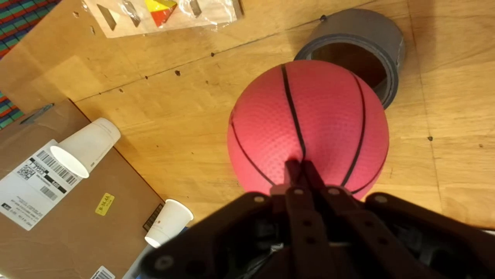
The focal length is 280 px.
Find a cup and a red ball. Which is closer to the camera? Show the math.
Cup: pixel (79, 152), depth ≈ 53.8 cm
Red ball: pixel (308, 113), depth ≈ 16.5 cm
Compare the depths: 16.5 < 53.8
Closer: red ball
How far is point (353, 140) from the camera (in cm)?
16.6
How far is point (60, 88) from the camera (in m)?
0.601
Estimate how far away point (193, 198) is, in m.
0.678
